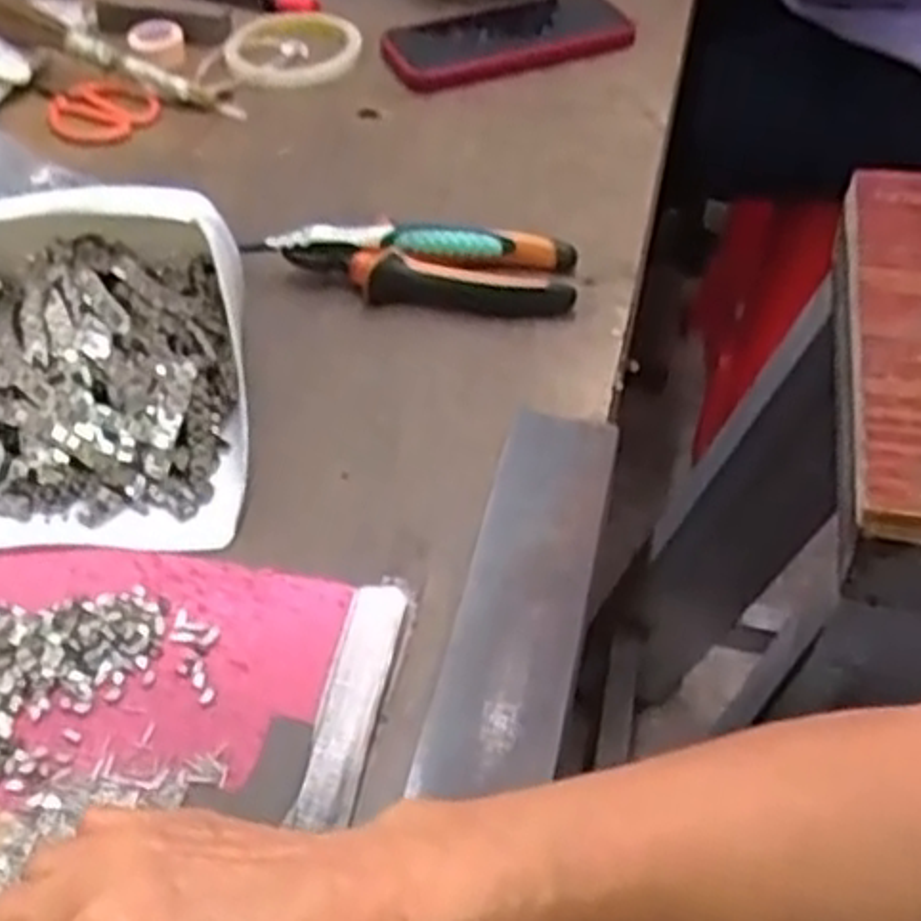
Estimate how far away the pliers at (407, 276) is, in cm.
62.3
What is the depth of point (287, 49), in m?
0.839
